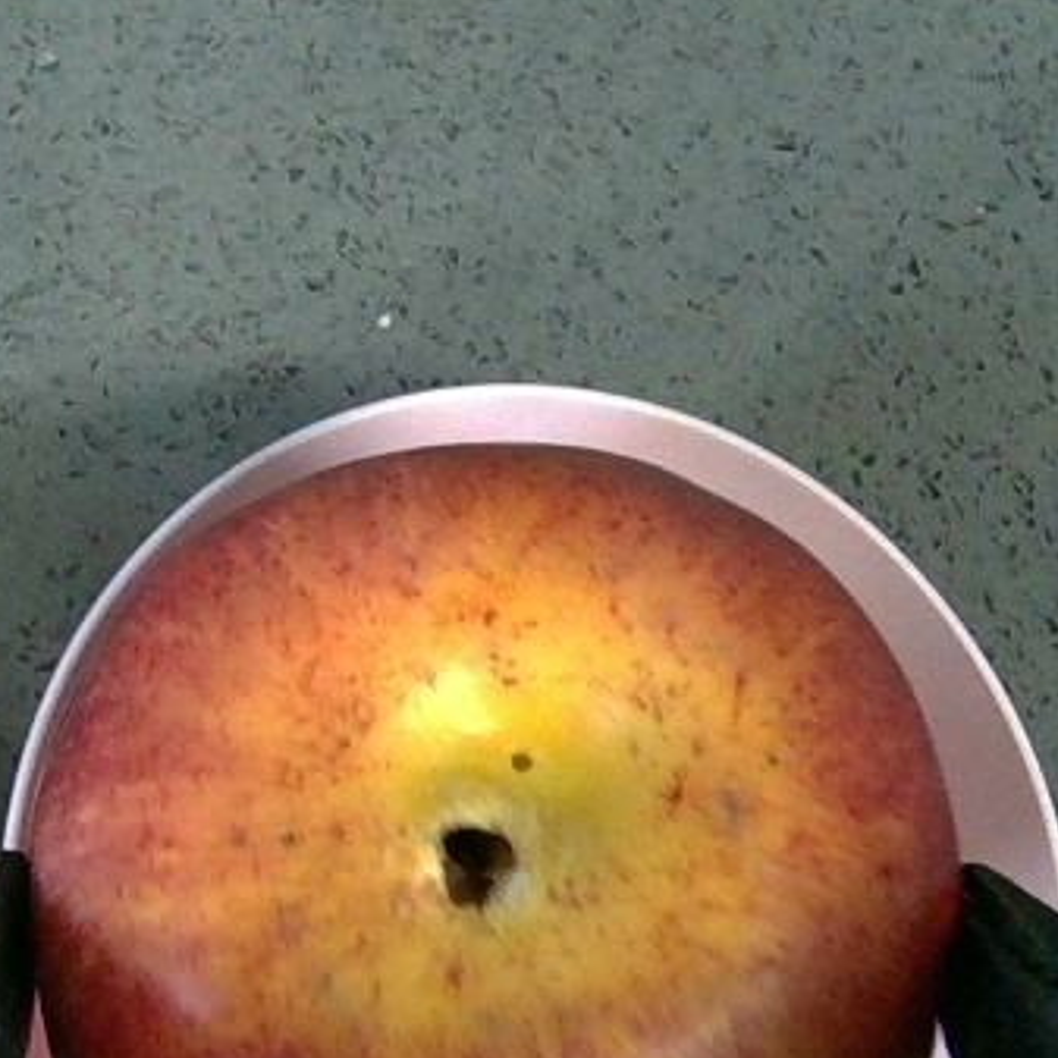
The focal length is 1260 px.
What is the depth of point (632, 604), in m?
0.090
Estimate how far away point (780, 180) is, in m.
0.222
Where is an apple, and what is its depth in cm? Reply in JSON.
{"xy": [491, 833], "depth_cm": 8.5}
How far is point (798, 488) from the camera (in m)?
0.152
